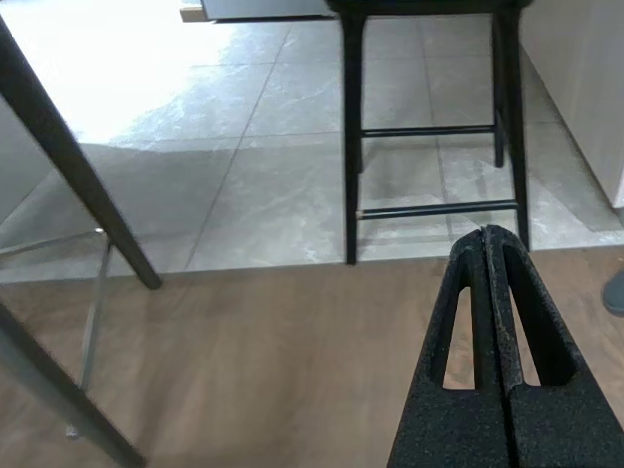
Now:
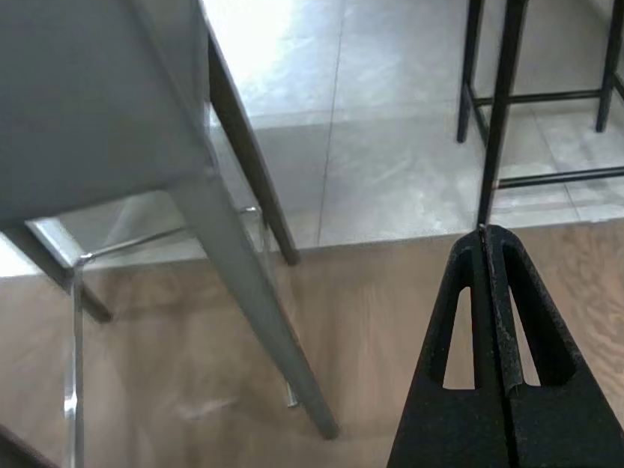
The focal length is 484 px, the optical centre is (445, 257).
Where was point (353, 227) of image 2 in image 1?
[226, 253]
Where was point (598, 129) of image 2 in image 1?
[497, 164]
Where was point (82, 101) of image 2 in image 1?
out of view
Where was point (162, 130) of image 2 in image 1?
out of view
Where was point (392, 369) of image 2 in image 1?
[221, 400]
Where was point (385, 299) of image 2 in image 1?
[235, 327]
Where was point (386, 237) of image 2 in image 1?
[256, 264]
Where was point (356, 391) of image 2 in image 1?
[177, 422]
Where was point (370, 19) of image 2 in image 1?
[306, 50]
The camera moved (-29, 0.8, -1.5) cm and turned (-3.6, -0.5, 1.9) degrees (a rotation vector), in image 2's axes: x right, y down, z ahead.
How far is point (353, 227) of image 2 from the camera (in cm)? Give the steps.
Same point in image 1: (226, 253)
Lens distortion: small
Corrected for the turn = (226, 253) rotated by (3.6, 0.5, -1.9) degrees = (230, 230)
Shift in x = 230 - 353 = -123 px
Pixels from centre = 230 - 445 = -215 px
Depth = (focal length * move right - pixels from centre * move ahead) / shift = (484 * (-29) - (-215) * (-1.5)) / (-123) = (-14036 - 322.5) / (-123) = -14358.5 / (-123) = 116.7 cm
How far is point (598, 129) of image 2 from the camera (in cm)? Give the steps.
Same point in image 1: (497, 164)
Lens distortion: small
Corrected for the turn = (497, 164) rotated by (3.6, 0.5, -1.9) degrees = (498, 130)
Shift in x = 498 - 598 = -100 px
Pixels from centre = 498 - 445 = 53 px
Depth = (focal length * move right - pixels from centre * move ahead) / shift = (484 * (-29) - 53 * (-1.5)) / (-100) = (-14036 - (-79.5)) / (-100) = -13956.5 / (-100) = 139.6 cm
